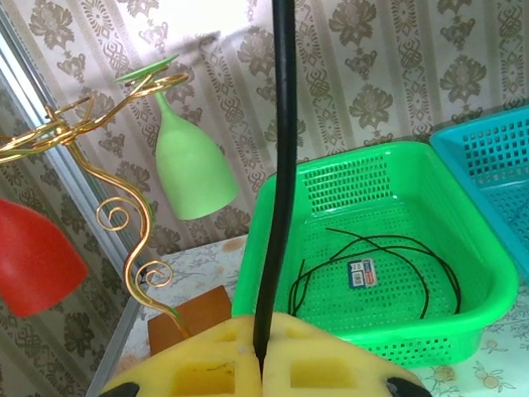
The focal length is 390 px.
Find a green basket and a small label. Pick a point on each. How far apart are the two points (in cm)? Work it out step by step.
Green basket: pixel (394, 188), depth ~ 63.4 cm
Small label: pixel (363, 277), depth ~ 51.4 cm
Offset across the image ~ 14.4 cm
Depth offset = 63.4 - 51.4 = 12.0 cm
Distance = sqrt(offset across the image**2 + depth offset**2) = sqrt(14.4**2 + 12.0**2) = 18.7 cm
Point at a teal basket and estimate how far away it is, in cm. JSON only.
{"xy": [510, 158], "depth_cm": 57.8}
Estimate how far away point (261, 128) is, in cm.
64.4
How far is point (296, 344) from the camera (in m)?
0.08
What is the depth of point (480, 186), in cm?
59.2
